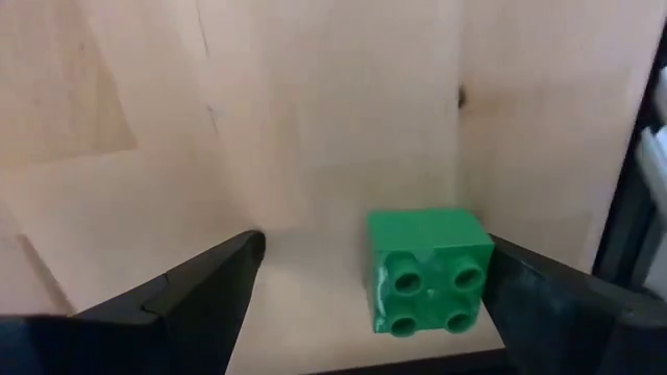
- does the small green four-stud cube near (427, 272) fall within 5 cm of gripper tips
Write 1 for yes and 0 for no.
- 1
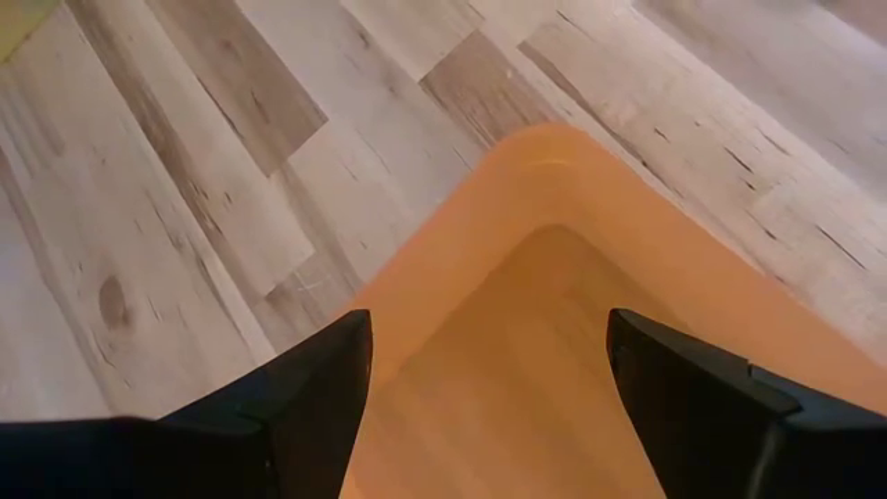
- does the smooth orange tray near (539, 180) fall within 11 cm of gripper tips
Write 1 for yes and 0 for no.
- 1
